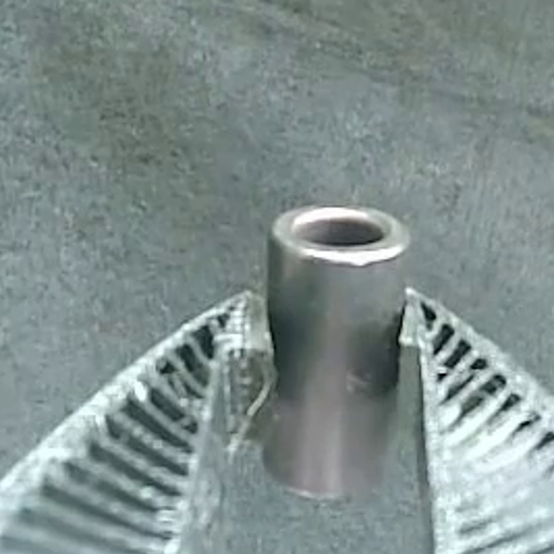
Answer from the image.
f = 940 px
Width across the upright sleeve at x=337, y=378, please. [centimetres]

1.6 cm.

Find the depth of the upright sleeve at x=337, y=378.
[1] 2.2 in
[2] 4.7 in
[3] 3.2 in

2

